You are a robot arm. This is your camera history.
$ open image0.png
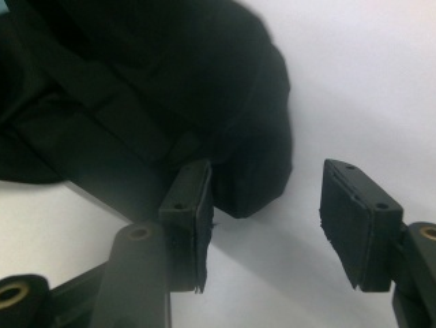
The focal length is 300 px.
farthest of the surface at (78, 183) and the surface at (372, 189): the surface at (78, 183)
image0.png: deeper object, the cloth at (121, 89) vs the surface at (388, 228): the cloth at (121, 89)
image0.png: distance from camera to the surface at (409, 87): 7.1 in
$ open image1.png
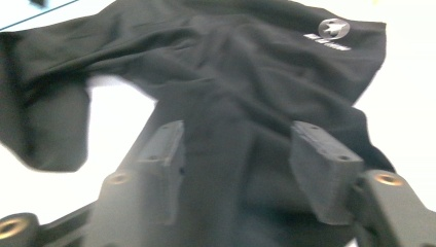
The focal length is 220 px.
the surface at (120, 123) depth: 7.6 in
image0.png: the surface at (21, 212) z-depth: 7.1 in
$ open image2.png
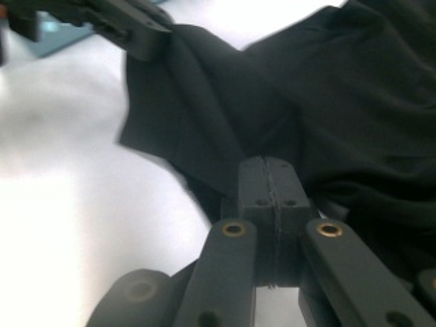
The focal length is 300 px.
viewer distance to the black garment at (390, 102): 7.0 in
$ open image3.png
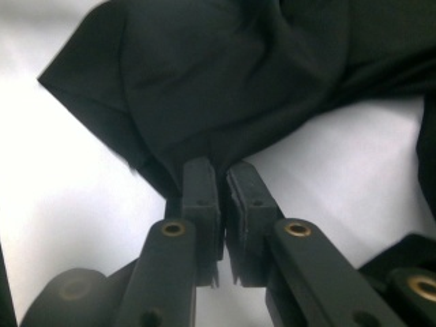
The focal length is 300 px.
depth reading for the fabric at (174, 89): 6.7 in
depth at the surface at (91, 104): 6.7 in
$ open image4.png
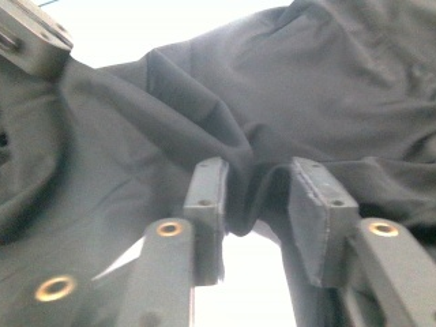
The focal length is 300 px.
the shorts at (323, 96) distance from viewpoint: 7.4 in
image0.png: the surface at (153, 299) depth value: 2.1 in
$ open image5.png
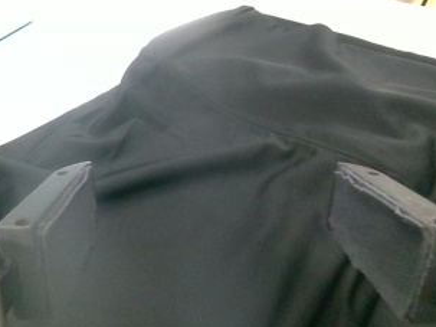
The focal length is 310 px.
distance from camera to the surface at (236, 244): 6.1 in
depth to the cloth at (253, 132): 7.8 in
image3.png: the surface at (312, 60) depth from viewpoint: 6.7 in
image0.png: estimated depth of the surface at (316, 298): 4.8 in
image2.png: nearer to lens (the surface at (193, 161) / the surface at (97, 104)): the surface at (193, 161)
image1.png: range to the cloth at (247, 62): 8.2 in
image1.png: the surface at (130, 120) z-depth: 7.7 in
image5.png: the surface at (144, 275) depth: 5.7 in
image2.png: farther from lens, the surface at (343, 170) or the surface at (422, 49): the surface at (422, 49)
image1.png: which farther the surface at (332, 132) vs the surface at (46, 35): the surface at (46, 35)
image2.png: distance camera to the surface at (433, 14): 8.2 in
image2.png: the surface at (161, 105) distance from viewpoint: 7.2 in
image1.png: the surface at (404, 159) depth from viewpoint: 6.3 in
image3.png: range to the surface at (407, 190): 5.6 in
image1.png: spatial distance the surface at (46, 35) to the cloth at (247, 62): 8.1 in
